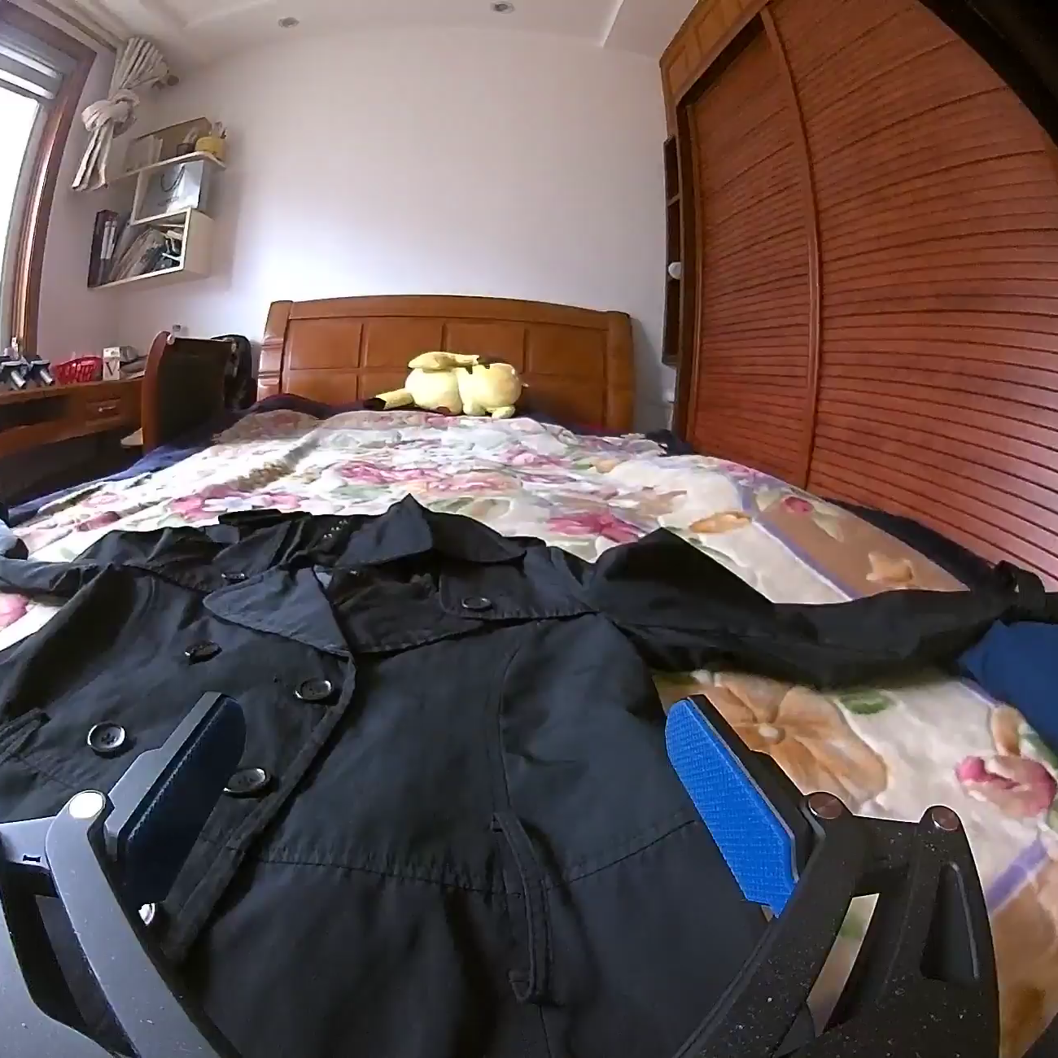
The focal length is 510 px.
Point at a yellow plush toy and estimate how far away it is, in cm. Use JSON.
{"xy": [452, 383], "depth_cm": 159.8}
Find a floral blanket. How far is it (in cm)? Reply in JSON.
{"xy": [867, 751], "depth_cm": 23.8}
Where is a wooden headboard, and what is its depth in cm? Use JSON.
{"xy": [338, 351], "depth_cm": 180.8}
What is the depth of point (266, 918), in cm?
14.1
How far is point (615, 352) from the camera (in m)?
1.795
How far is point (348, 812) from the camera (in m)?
0.203
